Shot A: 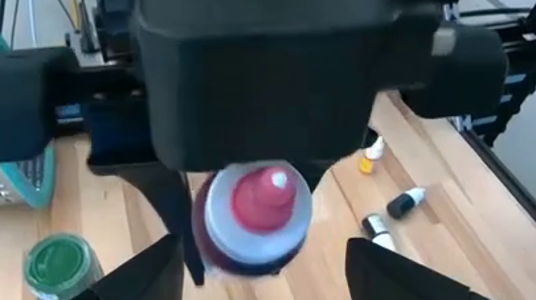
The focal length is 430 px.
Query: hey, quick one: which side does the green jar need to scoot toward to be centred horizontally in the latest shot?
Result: right
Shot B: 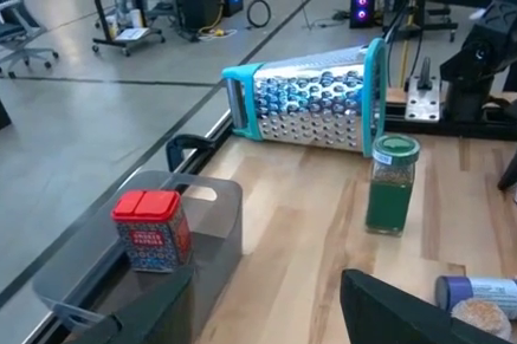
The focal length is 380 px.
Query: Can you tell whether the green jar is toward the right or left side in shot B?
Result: right
